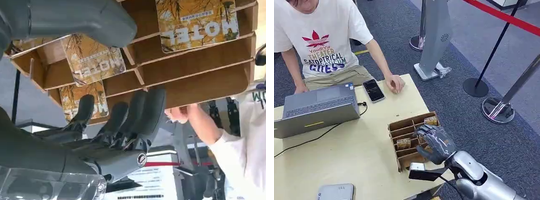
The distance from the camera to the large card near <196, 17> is 5.8 inches.
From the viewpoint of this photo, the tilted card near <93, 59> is 7.3 inches away.
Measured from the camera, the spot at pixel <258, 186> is 28.2 inches away.
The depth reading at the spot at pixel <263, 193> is 28.1 inches.
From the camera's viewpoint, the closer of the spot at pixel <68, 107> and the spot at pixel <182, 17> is the spot at pixel <182, 17>.
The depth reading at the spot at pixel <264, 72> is 18.3 inches.
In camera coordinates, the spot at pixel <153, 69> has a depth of 7.9 inches.
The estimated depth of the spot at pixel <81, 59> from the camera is 7.4 inches.
